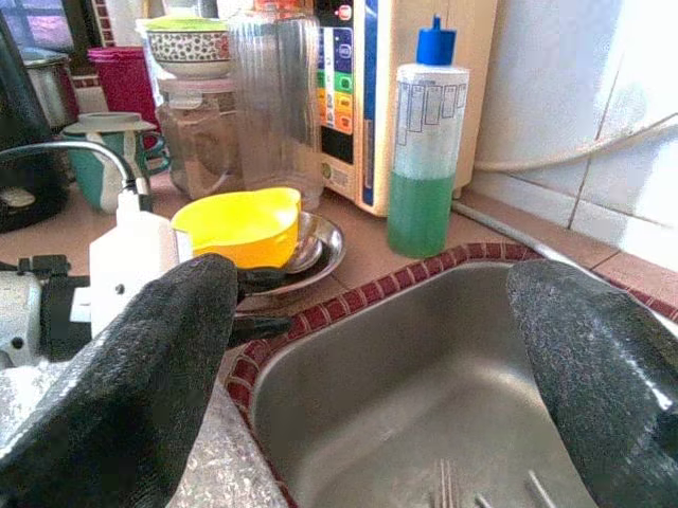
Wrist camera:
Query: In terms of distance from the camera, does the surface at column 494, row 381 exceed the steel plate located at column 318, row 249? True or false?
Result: True
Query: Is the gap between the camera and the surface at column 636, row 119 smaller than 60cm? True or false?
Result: True
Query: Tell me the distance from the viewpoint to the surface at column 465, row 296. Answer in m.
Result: Around 0.433m
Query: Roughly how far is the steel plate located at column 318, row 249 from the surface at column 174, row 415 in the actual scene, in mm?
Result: Around 320mm
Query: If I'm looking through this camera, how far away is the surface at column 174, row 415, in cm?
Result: Around 6.7cm
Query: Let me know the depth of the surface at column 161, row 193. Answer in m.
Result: Around 0.549m
